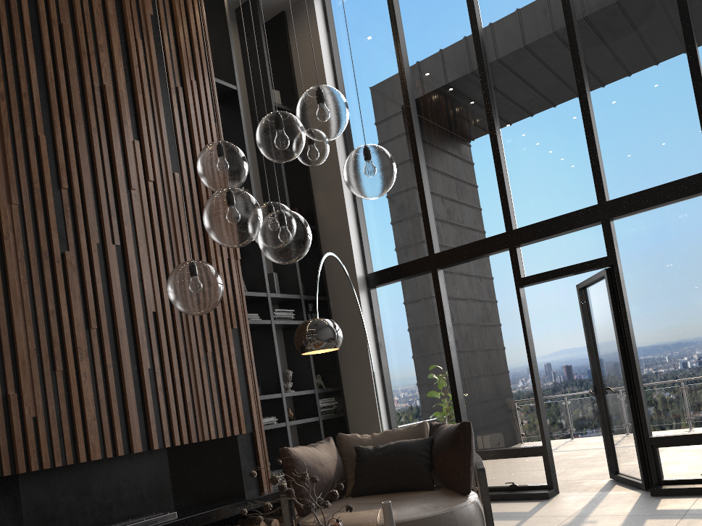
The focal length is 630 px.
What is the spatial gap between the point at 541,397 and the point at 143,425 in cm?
359

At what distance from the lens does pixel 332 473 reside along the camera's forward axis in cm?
462

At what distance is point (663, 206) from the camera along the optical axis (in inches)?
215

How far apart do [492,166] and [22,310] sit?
4.39m

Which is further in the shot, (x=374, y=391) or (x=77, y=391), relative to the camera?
(x=374, y=391)

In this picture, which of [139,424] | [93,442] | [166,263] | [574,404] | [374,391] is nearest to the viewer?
[93,442]

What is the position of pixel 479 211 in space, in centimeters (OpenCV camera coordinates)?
(127, -50, 648)

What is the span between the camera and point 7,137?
4513 mm

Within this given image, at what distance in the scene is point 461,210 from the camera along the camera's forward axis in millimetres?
6597

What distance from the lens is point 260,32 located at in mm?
7458

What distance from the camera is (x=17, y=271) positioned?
4295mm

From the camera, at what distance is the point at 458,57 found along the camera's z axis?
22.3ft

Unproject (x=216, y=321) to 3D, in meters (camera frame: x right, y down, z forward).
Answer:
(-1.18, 0.52, 5.58)

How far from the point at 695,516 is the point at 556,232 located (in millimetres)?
2672

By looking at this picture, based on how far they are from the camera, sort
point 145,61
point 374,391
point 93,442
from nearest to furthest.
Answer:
1. point 93,442
2. point 145,61
3. point 374,391

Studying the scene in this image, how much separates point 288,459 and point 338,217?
342cm

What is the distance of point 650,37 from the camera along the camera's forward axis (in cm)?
570

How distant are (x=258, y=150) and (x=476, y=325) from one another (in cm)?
311

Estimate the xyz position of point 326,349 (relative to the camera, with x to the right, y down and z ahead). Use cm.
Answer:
(-16, 54, 398)

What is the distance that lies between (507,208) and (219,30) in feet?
11.7

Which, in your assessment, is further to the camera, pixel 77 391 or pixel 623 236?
pixel 623 236

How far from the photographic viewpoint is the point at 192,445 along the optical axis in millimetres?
5347

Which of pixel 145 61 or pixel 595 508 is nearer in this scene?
pixel 595 508
